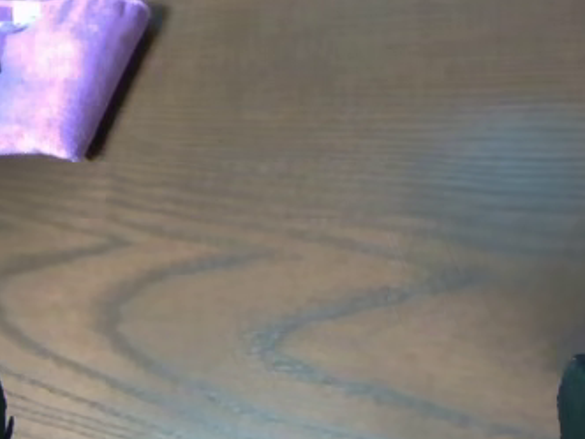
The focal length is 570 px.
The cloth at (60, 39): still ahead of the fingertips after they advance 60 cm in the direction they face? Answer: nope
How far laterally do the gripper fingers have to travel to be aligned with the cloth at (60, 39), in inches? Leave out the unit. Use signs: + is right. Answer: -5.5
